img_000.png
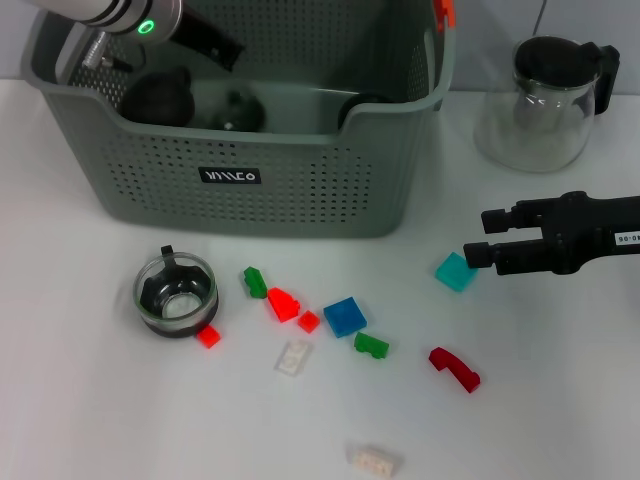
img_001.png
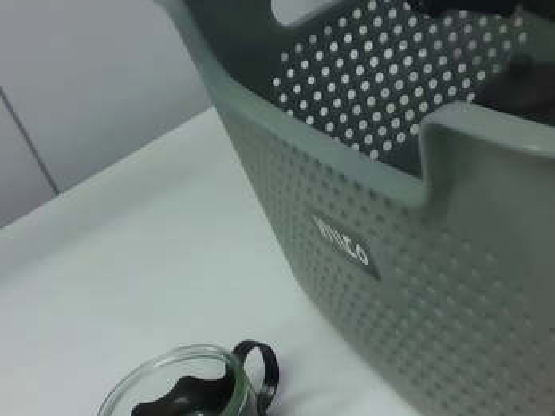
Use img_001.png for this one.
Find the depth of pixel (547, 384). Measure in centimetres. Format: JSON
{"estimate_cm": 29.6}
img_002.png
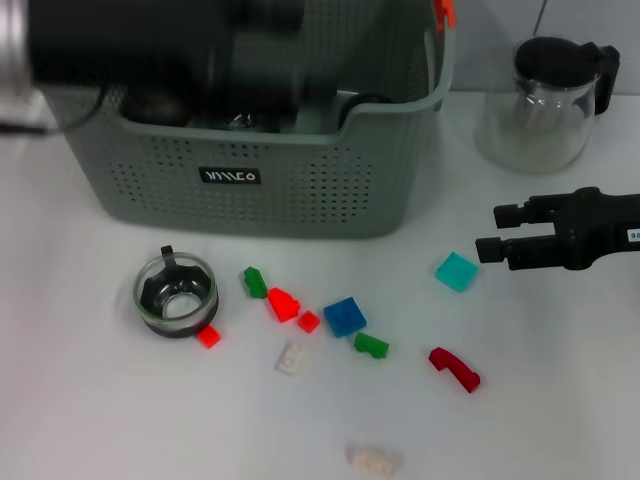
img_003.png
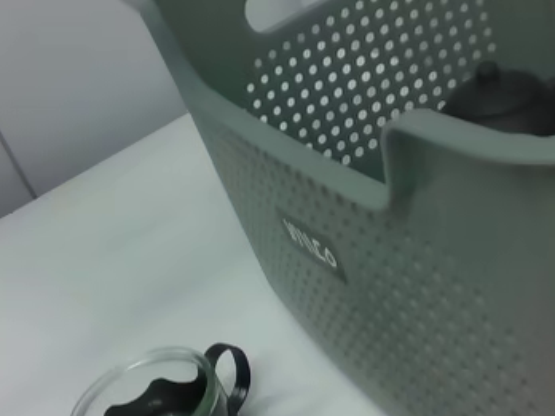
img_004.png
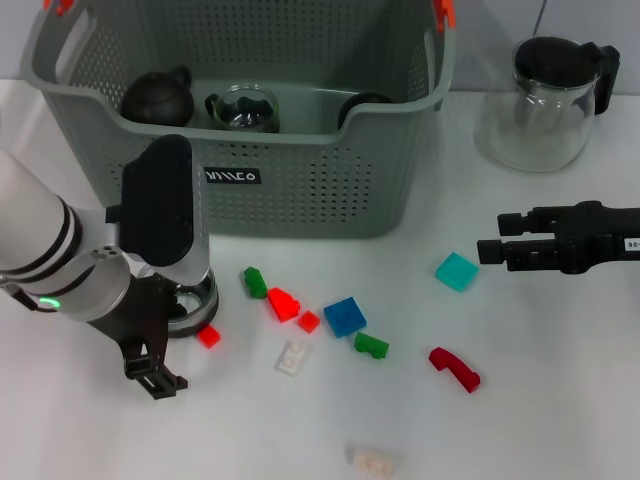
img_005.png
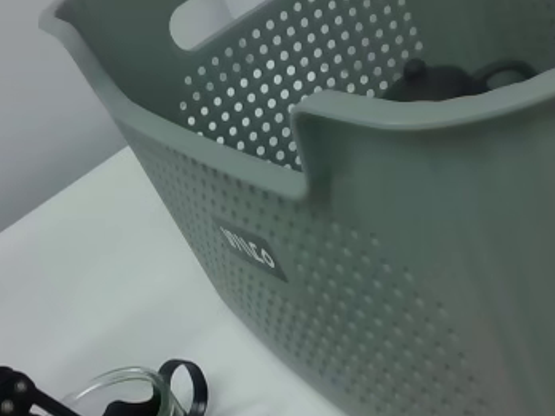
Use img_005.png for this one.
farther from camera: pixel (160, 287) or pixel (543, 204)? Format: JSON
{"estimate": "pixel (160, 287)"}
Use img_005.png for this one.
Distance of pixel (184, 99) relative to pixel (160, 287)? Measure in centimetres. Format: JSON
{"estimate_cm": 13.2}
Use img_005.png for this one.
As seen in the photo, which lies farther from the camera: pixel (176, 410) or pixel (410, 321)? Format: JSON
{"estimate": "pixel (176, 410)"}
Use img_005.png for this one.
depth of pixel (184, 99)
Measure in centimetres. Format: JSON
{"estimate_cm": 54.7}
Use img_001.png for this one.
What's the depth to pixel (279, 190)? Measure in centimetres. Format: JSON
{"estimate_cm": 44.3}
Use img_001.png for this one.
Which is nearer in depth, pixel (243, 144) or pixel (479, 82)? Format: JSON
{"estimate": "pixel (243, 144)"}
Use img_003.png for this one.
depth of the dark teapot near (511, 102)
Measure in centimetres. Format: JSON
{"estimate_cm": 54.1}
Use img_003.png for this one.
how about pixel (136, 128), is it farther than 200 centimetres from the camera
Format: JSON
{"estimate": false}
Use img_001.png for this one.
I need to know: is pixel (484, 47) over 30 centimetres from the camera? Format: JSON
{"estimate": true}
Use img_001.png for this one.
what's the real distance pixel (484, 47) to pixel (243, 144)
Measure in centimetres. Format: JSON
{"estimate_cm": 19.3}
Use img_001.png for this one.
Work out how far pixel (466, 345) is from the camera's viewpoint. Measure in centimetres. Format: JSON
{"estimate_cm": 33.2}
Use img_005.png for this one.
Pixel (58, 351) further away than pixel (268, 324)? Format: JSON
{"estimate": true}
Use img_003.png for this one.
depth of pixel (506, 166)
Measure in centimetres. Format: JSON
{"estimate_cm": 22.9}
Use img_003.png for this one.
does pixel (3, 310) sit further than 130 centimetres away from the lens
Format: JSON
{"estimate": false}
